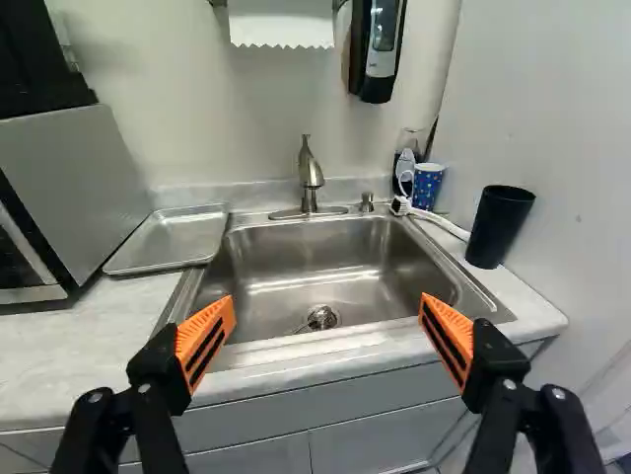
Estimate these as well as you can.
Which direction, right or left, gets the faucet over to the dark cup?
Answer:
right
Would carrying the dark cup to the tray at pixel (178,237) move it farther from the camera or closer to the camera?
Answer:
farther
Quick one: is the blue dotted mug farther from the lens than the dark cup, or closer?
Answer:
farther
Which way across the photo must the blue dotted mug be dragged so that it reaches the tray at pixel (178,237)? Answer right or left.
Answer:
left
